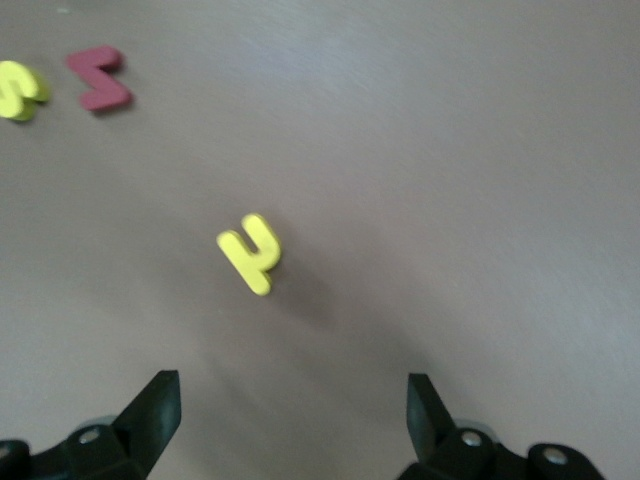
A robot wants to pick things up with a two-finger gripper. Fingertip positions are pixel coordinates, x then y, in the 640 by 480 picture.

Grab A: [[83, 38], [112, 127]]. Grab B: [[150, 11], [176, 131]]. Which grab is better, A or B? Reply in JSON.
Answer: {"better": "A", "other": "misses"}

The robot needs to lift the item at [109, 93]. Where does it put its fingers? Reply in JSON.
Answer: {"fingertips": [[93, 27], [114, 132]]}

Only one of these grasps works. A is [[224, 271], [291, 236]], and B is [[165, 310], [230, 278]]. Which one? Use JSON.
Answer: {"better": "A", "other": "misses"}

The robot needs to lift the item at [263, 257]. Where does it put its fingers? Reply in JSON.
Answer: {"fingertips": [[220, 278], [298, 226]]}

